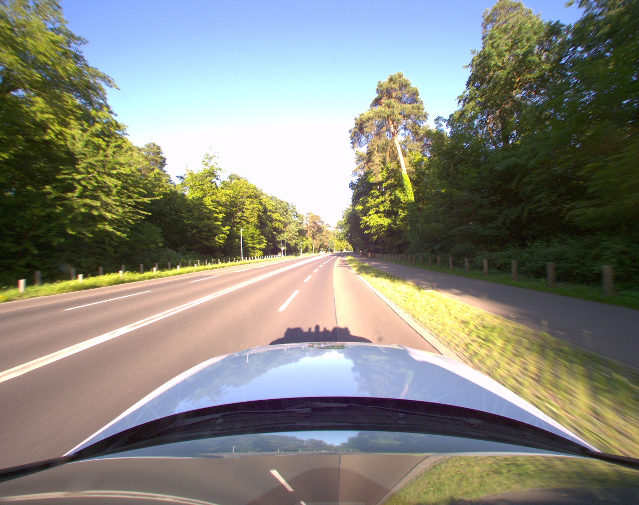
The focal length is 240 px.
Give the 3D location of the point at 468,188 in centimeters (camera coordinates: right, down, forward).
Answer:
(893, -382, 1480)

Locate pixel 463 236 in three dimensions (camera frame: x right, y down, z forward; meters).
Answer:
(9.26, -0.98, 15.84)

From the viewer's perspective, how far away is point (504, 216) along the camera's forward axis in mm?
13037

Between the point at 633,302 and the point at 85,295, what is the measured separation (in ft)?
52.4

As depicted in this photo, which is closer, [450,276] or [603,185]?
[603,185]

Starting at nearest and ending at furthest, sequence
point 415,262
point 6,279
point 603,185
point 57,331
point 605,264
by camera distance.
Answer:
point 57,331 → point 605,264 → point 603,185 → point 6,279 → point 415,262

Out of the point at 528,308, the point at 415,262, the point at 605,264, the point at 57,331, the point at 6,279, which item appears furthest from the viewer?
the point at 415,262

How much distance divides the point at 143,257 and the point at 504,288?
2694 cm

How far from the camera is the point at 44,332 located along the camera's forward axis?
4.64m

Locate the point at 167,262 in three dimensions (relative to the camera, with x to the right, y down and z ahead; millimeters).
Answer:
(-14337, 1038, 21941)

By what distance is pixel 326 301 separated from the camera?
711cm

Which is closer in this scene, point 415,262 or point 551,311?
point 551,311

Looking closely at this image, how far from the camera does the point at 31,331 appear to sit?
15.4 ft

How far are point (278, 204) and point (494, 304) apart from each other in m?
65.7

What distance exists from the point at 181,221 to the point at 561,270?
122 feet

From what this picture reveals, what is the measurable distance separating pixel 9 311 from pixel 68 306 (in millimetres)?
1200

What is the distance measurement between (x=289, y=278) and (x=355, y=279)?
371 centimetres

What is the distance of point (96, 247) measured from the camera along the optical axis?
54.5ft

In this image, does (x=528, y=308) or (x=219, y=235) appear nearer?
(x=528, y=308)

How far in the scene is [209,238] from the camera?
3150cm

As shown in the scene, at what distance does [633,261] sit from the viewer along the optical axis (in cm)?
628

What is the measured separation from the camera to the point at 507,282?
9328 millimetres

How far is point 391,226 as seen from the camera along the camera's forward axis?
36.5 metres
